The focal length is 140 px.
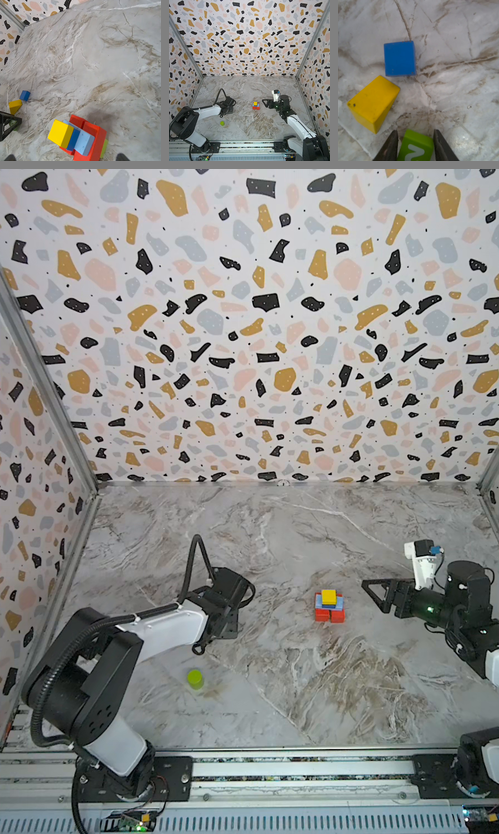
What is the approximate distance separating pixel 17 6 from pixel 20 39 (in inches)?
6.29

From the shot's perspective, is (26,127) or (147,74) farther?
(26,127)

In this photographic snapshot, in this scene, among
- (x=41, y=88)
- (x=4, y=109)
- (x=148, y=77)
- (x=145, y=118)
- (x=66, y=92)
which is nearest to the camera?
(x=145, y=118)

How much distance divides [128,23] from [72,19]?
22.9 cm

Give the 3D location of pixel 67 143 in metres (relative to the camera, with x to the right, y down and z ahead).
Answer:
(-0.019, 0.086, 0.193)

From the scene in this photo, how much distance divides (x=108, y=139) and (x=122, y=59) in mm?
159

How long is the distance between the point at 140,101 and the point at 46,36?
461 mm

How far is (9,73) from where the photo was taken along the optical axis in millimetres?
615

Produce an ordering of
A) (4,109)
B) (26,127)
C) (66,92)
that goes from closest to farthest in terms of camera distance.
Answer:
(66,92) < (26,127) < (4,109)

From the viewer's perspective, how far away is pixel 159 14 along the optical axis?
0.31 m

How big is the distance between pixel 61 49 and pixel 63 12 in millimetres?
218

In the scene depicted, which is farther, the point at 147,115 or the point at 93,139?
the point at 147,115

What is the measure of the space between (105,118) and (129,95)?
60 mm

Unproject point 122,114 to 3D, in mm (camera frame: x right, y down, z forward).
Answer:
(74, 58, 251)

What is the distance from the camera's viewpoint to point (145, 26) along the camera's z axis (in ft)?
1.04

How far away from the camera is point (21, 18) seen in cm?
78.2

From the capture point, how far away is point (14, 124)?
0.38m

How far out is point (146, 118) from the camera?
0.23 metres

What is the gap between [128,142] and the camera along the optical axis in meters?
0.23

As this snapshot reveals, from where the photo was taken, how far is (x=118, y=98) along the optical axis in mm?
271

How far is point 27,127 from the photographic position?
37.3 centimetres

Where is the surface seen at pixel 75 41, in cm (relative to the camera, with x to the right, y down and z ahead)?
(-1.7, -11.6, 43.5)
